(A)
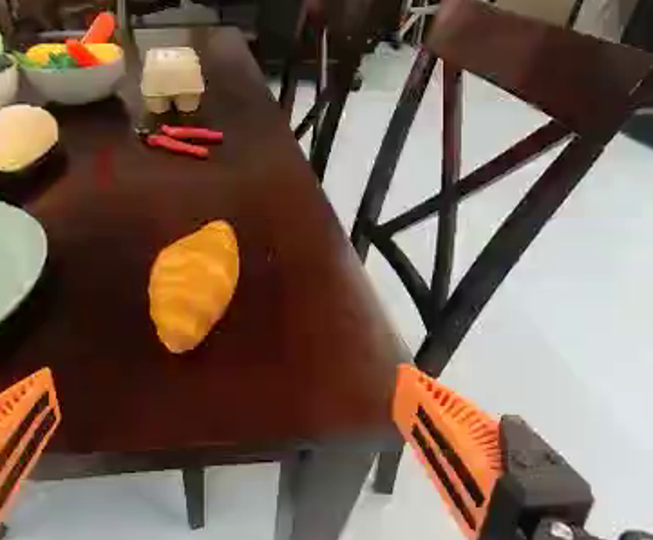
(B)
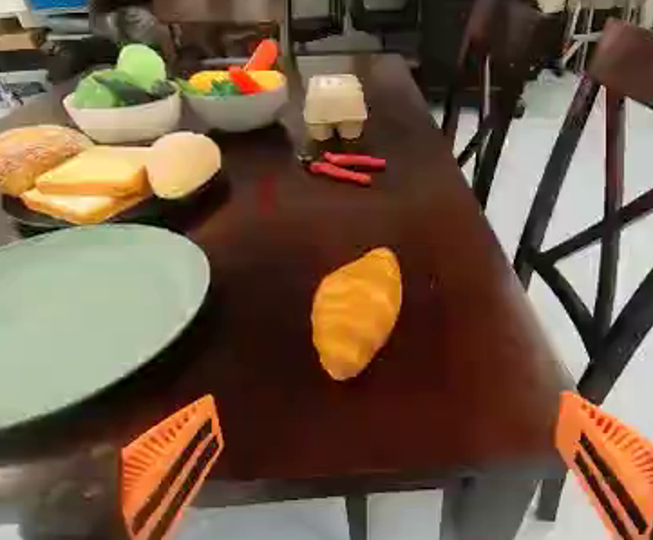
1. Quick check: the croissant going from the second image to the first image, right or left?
left
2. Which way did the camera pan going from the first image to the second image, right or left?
left
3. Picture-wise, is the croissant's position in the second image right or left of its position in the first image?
right
